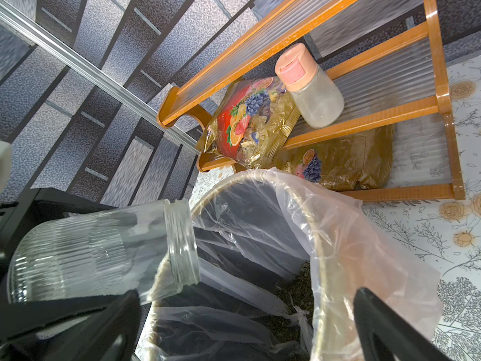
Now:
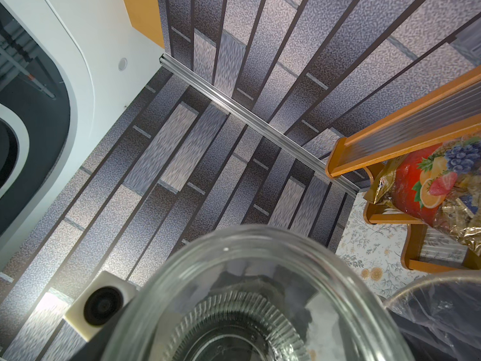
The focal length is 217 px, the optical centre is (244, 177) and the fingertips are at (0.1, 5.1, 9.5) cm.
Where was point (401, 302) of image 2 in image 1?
[197, 215]
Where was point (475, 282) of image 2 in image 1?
[237, 181]
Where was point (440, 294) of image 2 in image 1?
[220, 200]
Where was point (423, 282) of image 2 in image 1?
[210, 193]
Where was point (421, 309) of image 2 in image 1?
[209, 216]
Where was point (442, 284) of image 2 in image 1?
[220, 190]
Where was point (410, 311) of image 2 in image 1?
[201, 220]
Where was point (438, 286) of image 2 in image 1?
[218, 193]
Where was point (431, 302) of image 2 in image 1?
[215, 208]
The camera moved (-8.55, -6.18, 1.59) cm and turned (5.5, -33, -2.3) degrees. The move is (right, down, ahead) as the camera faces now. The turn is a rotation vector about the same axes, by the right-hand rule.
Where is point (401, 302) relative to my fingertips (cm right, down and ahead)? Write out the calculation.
In image 1: (197, 215)
Lens distortion: small
Corrected for the turn = (197, 215) rotated by (-5.5, 33, 2.3) degrees = (325, 240)
Shift in x = 325 - 401 = -76 px
Pixels from centre = 325 - 244 = 81 px
Depth = (focal length · move right - pixels from centre · move ahead) / shift = (217 · (-8.55) - 81 · 1.59) / (-76) = (-1855.35 - 128.79) / (-76) = -1984.14 / (-76) = 26.1 cm
Right of the camera ≈ 18.9 cm
Down from the camera ≈ 14.0 cm
From the fingertips = (right, down, depth) - fingertips = (18.9, 14.0, 26.1) - (0.1, 5.1, 9.5) = (18.8, 8.9, 16.6) cm
If I closed now, would that point be between the fingertips? no
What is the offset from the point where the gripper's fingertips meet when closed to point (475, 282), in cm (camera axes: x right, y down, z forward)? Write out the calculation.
In image 1: (237, 181)
Lens distortion: small
Corrected for the turn = (237, 181) rotated by (-5.5, 33, 2.3) degrees = (375, 208)
Shift in x = 375 - 475 = -100 px
Pixels from centre = 375 - 244 = 131 px
Depth = (focal length · move right - pixels from centre · move ahead) / shift = (217 · (-8.55) - 131 · 1.59) / (-100) = (-1855.35 - 208.29) / (-100) = -2063.64 / (-100) = 20.6 cm
Right of the camera ≈ 22.0 cm
Down from the camera ≈ 9.3 cm
From the fingertips = (right, down, depth) - fingertips = (22.0, 9.3, 20.6) - (0.1, 5.1, 9.5) = (21.9, 4.2, 11.1) cm
If I closed now, would that point be between the fingertips? no
